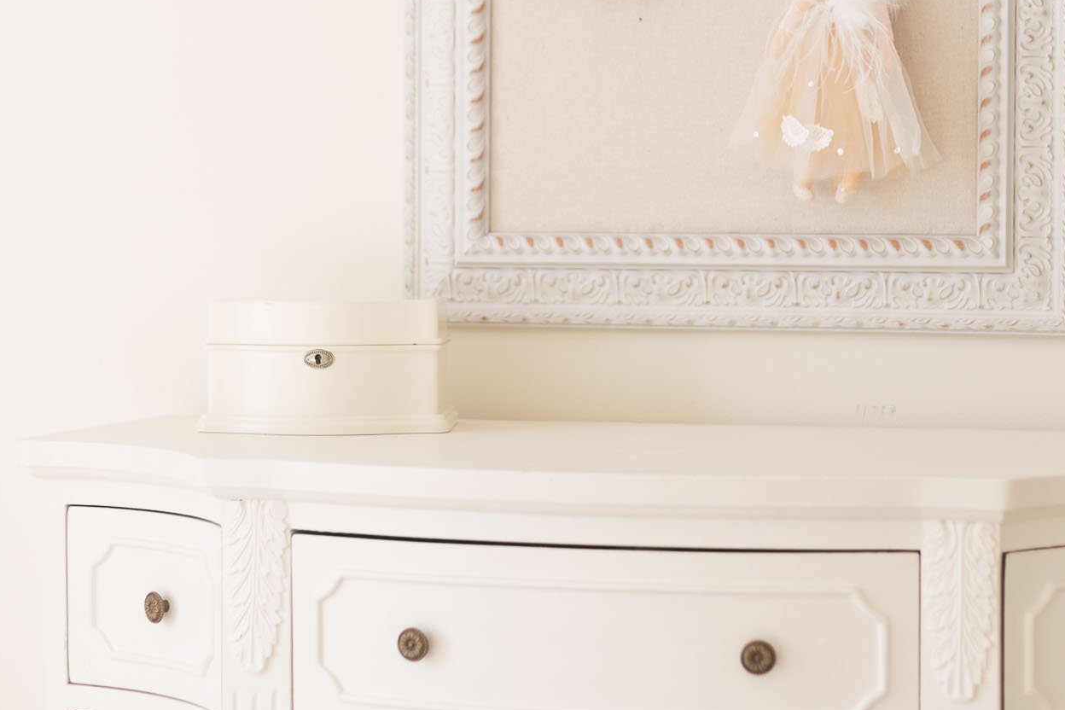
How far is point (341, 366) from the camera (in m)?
1.772
